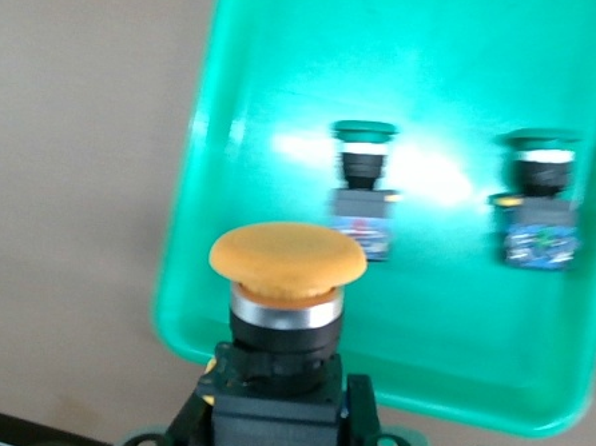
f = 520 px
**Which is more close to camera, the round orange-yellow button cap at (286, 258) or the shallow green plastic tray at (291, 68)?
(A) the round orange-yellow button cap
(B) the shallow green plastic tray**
(A) the round orange-yellow button cap

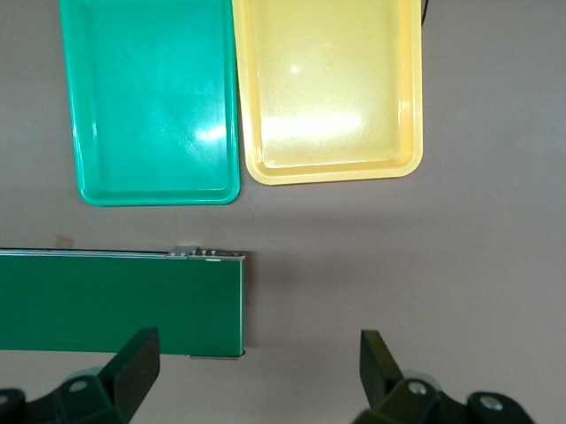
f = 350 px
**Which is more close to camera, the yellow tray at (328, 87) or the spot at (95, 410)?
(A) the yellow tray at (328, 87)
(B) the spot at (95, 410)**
(B) the spot at (95, 410)

